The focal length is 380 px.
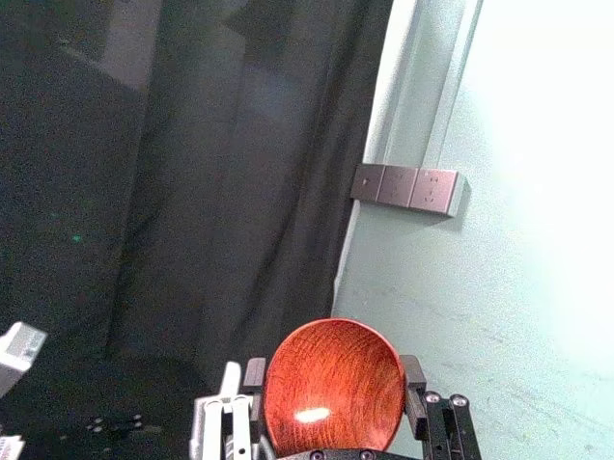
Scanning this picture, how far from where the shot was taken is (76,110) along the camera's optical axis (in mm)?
658

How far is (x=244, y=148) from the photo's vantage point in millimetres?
831

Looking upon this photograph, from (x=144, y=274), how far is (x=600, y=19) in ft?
3.13

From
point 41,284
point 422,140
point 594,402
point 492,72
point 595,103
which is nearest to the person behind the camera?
point 594,402

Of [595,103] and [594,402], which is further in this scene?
[595,103]

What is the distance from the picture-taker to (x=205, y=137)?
2.596ft

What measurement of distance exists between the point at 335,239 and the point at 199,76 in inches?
18.67

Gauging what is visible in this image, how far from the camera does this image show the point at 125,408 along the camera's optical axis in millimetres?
678

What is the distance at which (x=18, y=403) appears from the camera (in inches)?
24.89

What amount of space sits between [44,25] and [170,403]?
69.1 cm

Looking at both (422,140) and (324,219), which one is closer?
(422,140)

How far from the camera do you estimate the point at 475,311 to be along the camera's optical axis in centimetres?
71.0

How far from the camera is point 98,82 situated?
66.5 centimetres

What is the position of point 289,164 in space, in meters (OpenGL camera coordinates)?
(-0.041, 0.151, -0.879)

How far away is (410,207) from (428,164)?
0.11 meters

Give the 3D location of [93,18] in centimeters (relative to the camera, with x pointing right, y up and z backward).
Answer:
(-36.5, 36.1, -64.3)

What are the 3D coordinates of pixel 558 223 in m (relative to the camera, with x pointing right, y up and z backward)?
(0.421, 0.011, -0.632)

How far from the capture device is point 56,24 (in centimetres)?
62.1

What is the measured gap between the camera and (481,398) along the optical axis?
677 millimetres

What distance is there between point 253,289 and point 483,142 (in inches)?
23.34

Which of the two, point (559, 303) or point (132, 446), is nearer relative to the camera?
point (132, 446)

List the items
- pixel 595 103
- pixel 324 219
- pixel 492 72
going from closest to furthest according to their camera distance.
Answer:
pixel 595 103 < pixel 492 72 < pixel 324 219

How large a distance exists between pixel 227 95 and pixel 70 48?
11.12 inches
